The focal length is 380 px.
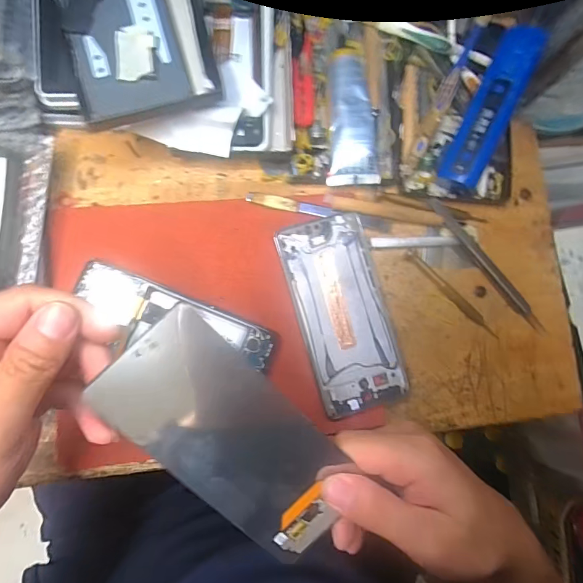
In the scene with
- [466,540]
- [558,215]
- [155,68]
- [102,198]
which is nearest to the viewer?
[466,540]

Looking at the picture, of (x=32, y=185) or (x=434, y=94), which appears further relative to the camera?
(x=434, y=94)

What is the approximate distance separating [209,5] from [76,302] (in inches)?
10.59

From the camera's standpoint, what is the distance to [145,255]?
314 millimetres

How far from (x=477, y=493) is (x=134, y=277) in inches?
10.87

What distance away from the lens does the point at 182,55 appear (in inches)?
10.79

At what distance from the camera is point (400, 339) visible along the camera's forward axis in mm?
335

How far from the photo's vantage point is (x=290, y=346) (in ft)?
1.034

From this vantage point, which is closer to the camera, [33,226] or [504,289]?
[33,226]

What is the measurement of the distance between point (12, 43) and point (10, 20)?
0.015 metres

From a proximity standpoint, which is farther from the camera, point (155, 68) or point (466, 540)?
point (155, 68)

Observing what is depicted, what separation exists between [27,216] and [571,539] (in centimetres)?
63.0

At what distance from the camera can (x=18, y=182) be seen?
0.283 metres

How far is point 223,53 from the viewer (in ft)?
1.008

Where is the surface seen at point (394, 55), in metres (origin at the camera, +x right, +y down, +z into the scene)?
(0.093, -0.213, 0.345)

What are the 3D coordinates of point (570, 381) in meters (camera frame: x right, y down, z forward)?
(0.251, 0.081, 0.344)

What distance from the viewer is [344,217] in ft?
1.081

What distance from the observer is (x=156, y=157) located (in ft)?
1.079

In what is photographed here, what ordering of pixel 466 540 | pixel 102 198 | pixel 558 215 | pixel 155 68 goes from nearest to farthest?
pixel 466 540 → pixel 155 68 → pixel 102 198 → pixel 558 215

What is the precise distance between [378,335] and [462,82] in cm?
24.2

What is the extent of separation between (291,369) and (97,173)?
0.762ft

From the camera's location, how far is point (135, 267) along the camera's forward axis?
30.9 centimetres

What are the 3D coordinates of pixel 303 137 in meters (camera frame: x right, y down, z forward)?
(0.011, -0.135, 0.335)
